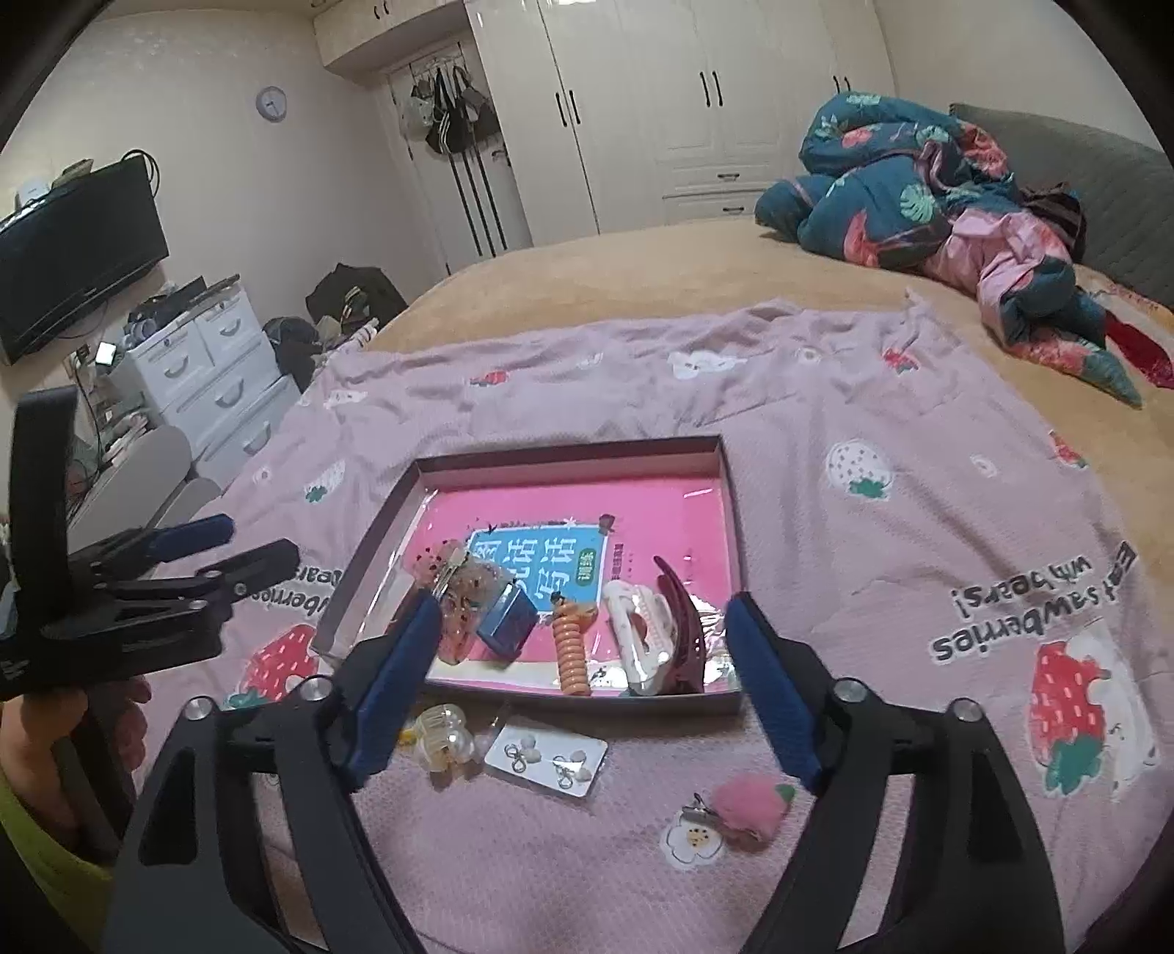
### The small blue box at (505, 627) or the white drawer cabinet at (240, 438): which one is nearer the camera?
The small blue box is nearer.

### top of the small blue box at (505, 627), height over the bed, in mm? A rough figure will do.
Its top is 23 mm up.

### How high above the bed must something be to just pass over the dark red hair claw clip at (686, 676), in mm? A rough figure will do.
It reaches 24 mm.

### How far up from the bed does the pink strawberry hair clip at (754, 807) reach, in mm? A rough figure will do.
It's 27 mm tall.

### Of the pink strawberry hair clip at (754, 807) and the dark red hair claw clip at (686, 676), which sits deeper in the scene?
the dark red hair claw clip

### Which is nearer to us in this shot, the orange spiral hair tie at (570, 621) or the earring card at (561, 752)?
The earring card, I think.

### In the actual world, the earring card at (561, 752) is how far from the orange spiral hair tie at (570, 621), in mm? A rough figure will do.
Straight line: 88 mm.

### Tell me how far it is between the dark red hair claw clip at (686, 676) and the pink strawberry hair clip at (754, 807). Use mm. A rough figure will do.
Approximately 86 mm.

